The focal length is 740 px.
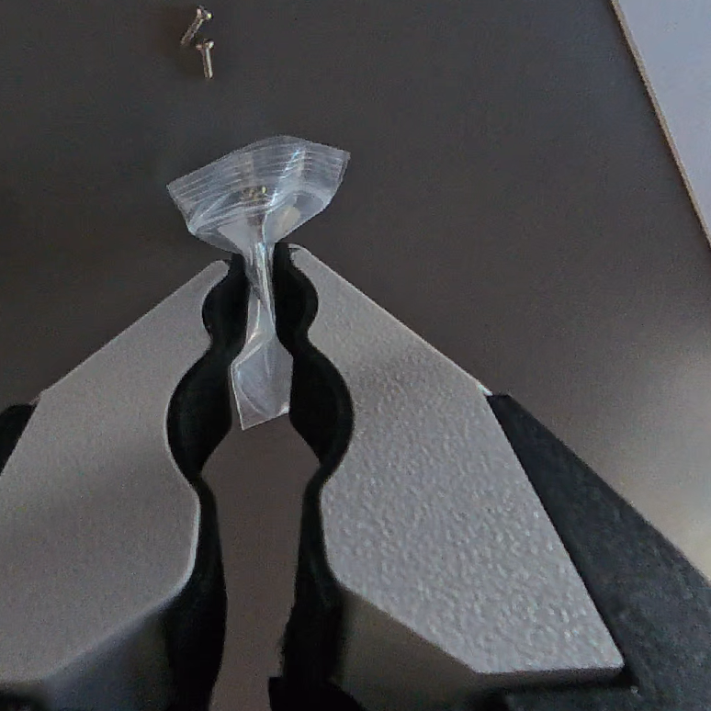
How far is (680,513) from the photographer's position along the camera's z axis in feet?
1.246

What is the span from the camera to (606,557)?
3.13 inches

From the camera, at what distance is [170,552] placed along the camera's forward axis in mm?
74

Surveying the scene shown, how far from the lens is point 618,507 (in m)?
0.085

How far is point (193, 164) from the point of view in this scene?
142mm

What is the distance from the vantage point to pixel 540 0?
165 millimetres

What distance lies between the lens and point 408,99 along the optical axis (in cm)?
16.1
